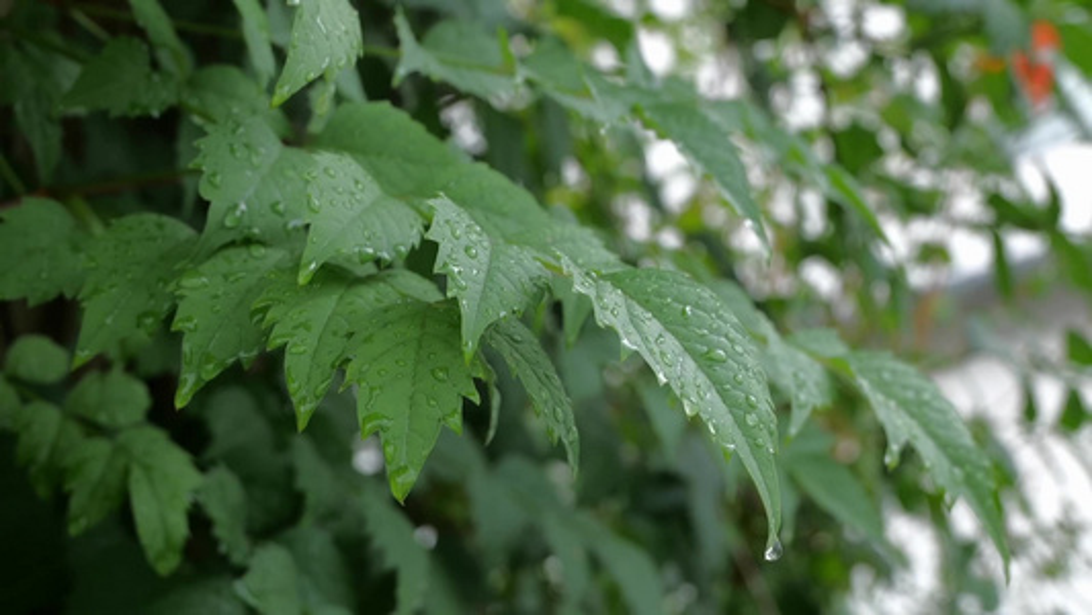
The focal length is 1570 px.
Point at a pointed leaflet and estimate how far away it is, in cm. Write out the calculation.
Pixel: (695, 361)
Endpoints: (568, 261), (779, 525)
Size in pixels = √((779 - 568)² + (525 - 261)²) = 338 px
Real size ≈ 6.5 cm
Distance from the camera = focal length × real size / size in pixels = 1570 × 6.5 / 338 = 30.2 cm
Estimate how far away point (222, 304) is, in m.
0.318
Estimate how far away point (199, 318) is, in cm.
31.6
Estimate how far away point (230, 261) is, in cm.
32.8
